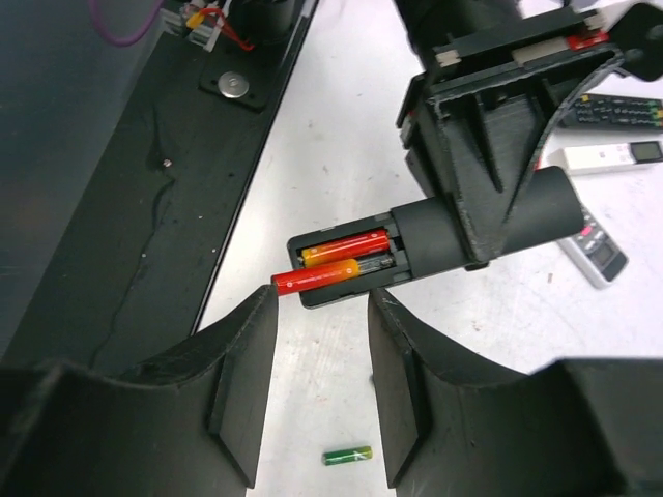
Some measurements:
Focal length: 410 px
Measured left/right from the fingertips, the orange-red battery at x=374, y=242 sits 1 inch to the right.
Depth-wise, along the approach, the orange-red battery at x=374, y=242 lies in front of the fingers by 2 inches.
